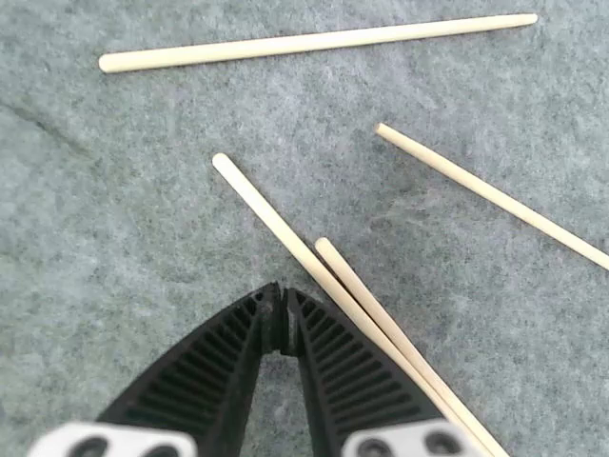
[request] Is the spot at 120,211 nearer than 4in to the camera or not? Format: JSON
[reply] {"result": false}
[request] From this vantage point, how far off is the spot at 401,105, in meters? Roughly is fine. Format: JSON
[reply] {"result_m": 0.18}
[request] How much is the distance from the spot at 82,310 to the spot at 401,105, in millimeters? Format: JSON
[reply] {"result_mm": 140}
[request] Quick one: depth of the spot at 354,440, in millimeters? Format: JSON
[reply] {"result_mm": 72}
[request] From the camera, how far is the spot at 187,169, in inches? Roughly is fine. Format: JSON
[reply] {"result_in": 6}
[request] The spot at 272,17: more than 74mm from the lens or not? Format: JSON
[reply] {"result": true}
